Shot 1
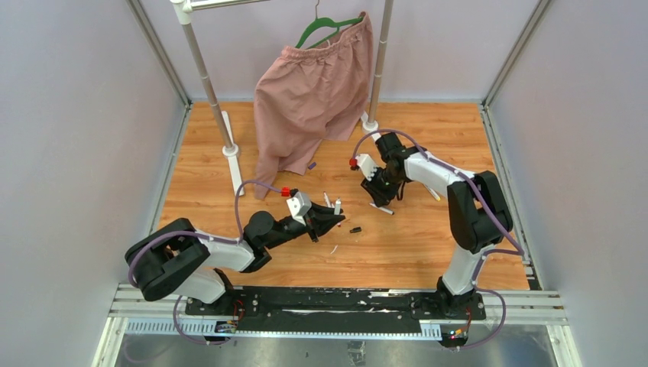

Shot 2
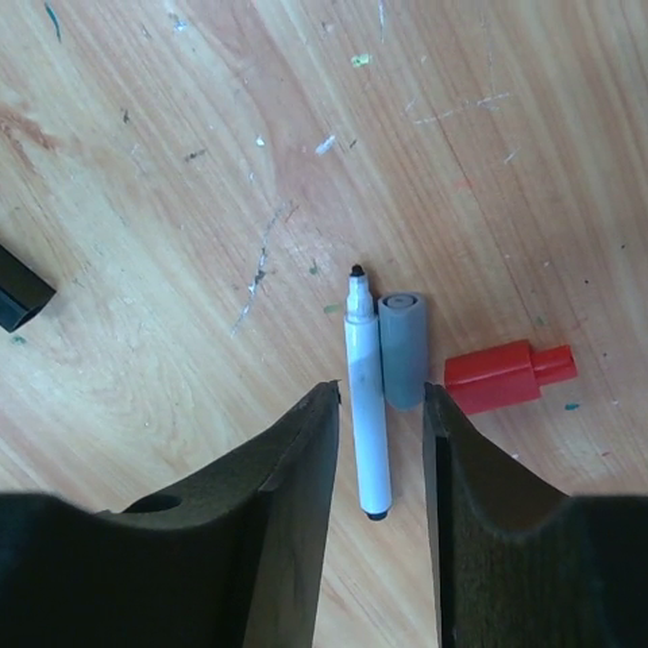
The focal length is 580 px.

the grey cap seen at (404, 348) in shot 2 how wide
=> 0.5 in.
